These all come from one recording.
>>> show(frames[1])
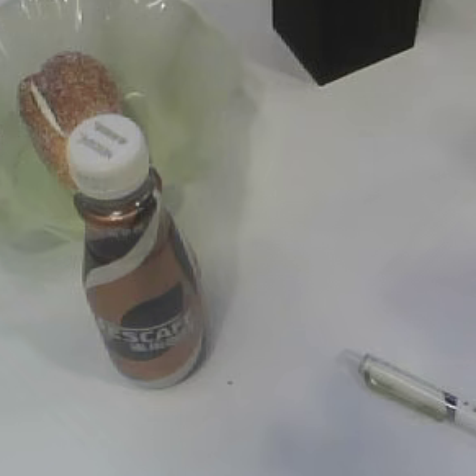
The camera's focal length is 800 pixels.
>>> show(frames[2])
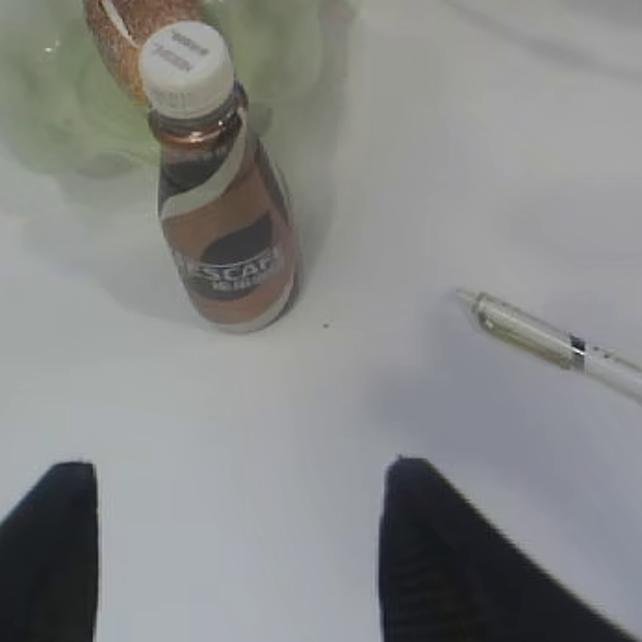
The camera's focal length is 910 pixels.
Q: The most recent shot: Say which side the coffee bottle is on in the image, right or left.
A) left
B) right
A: A
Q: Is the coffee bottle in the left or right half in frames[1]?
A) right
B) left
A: B
